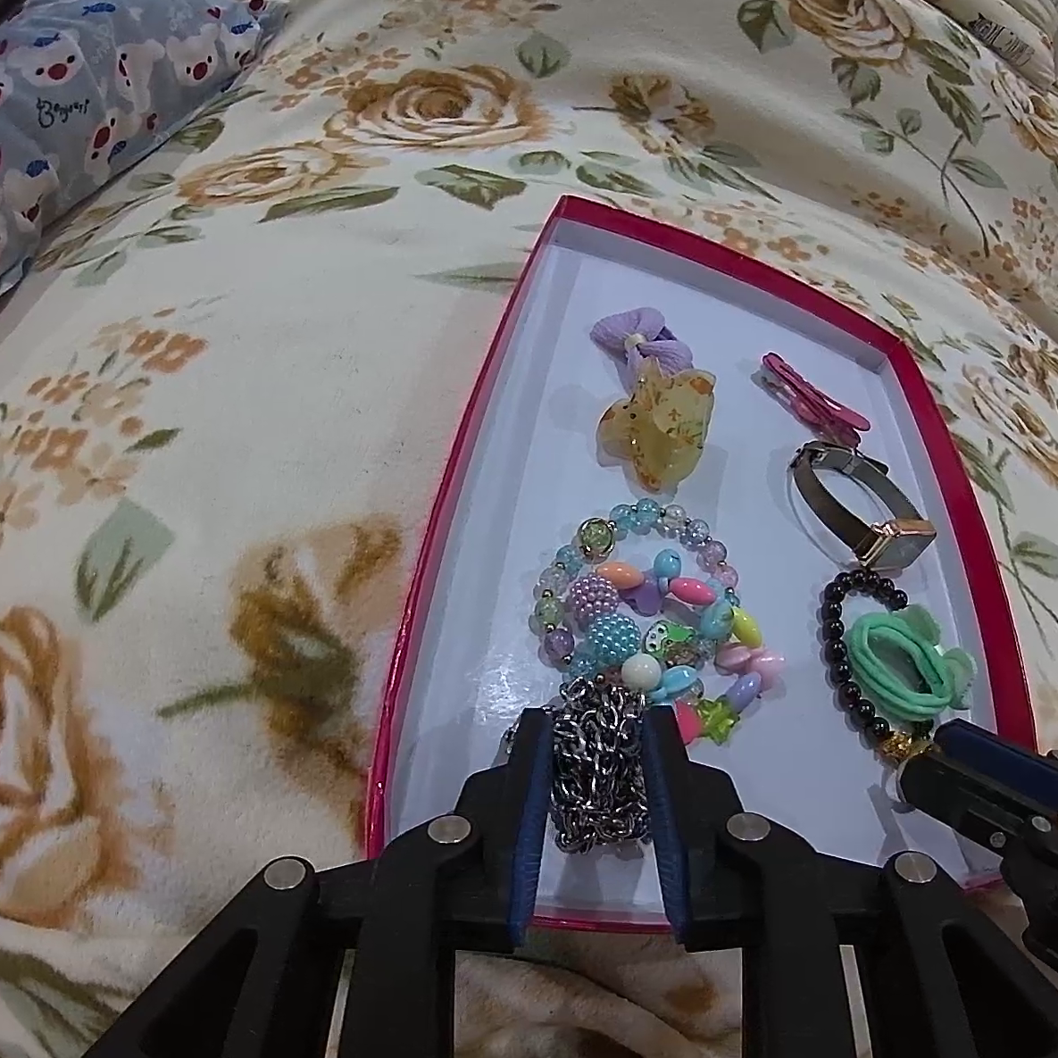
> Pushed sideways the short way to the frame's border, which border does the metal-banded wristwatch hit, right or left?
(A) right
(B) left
(A) right
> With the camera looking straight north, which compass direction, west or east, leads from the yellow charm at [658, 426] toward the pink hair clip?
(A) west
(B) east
(B) east
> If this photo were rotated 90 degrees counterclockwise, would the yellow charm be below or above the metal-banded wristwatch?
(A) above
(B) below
(B) below
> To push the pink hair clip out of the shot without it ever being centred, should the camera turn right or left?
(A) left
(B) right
(A) left
